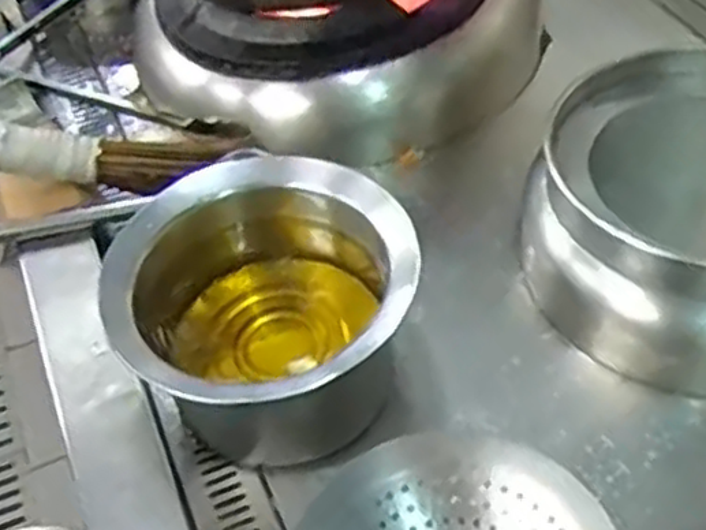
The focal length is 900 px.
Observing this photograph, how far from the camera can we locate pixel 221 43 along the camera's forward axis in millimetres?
1036

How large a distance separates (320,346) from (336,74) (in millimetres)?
354

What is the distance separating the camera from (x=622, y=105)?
3.035ft

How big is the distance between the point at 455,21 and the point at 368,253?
0.351 meters

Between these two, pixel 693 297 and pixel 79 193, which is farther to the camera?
pixel 79 193

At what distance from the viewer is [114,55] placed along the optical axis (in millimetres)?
1220

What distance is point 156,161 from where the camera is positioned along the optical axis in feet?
3.297

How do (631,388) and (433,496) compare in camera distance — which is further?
(631,388)

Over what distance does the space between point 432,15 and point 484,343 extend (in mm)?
395

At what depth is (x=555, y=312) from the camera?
3.057ft

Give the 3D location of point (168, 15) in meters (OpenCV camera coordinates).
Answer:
(-0.233, -0.315, 1.139)

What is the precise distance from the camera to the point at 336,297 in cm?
84.2

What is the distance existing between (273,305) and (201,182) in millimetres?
135

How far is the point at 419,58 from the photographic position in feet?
3.400

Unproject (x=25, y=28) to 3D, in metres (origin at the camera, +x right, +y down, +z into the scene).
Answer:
(-0.410, -0.297, 1.129)

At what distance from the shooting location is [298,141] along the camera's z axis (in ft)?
3.628

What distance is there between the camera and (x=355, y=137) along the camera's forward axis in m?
1.061

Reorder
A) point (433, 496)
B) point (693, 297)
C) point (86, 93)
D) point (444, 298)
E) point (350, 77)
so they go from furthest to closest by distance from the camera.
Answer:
point (86, 93) → point (350, 77) → point (444, 298) → point (693, 297) → point (433, 496)

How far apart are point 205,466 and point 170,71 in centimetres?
56.6

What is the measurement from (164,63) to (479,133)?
41.7 cm

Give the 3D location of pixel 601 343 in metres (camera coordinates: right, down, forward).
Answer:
(0.262, 0.083, 0.946)

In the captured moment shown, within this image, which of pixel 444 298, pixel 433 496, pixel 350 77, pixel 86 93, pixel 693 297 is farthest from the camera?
pixel 86 93

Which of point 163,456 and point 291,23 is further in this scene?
point 291,23
